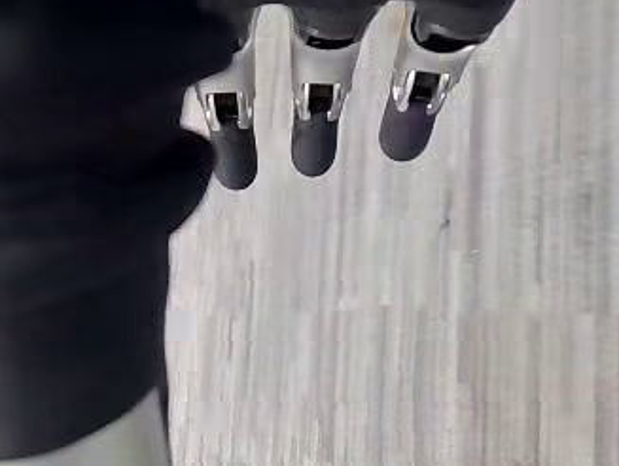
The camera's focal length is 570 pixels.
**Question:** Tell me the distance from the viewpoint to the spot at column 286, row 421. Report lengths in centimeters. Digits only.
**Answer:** 149.6

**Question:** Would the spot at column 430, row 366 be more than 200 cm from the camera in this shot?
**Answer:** Nope

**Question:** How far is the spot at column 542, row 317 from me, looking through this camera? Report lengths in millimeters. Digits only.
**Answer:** 829

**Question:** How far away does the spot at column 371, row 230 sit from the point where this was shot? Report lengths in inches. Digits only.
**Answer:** 49.1

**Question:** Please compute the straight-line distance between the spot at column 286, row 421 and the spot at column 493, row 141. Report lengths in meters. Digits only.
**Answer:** 0.917

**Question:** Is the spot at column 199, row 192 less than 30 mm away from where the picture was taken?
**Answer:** Nope

